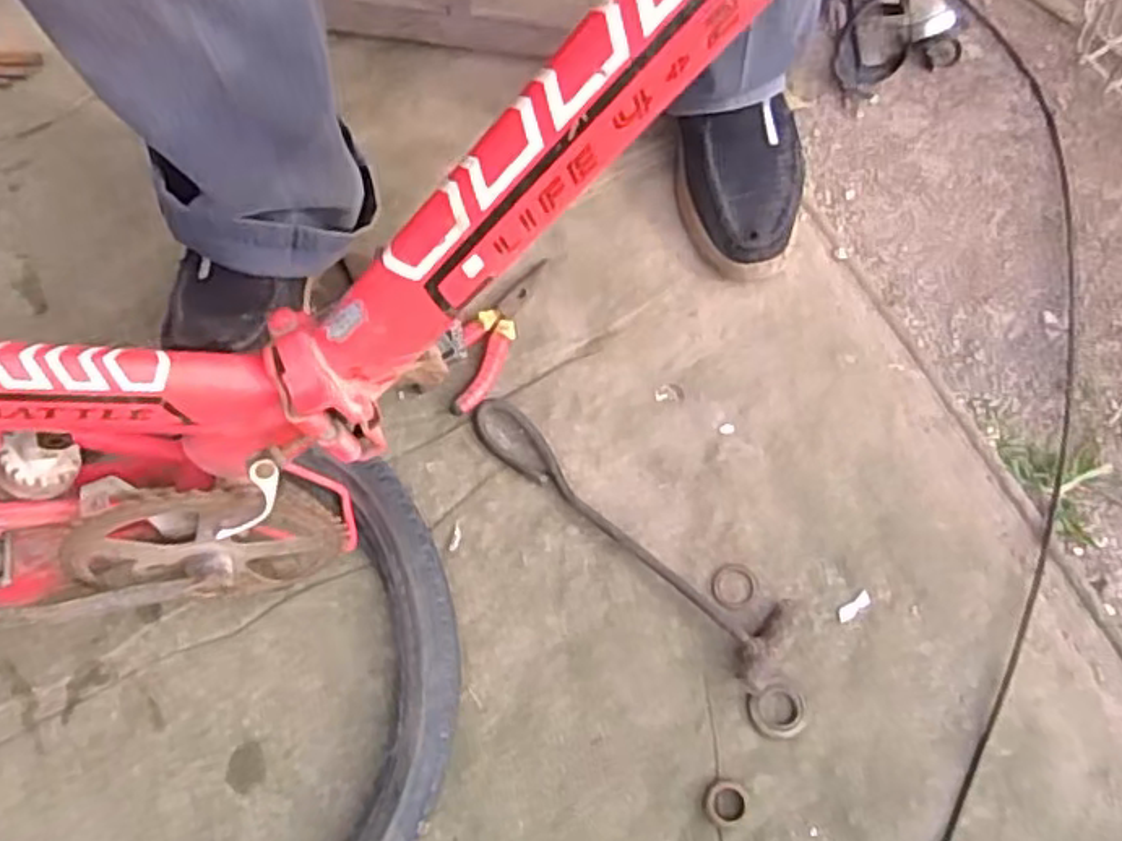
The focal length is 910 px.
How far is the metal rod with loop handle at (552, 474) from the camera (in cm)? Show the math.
Opposite edges: (486, 397), (772, 657)
Physical size: about 29.0 cm
Size in the image = sqrt((772 - 486)^2 + (657 - 397)^2) = 387 px
Depth = focal length * physical size / size in the image = 910 * 29.0 / 387 = 68.2 cm
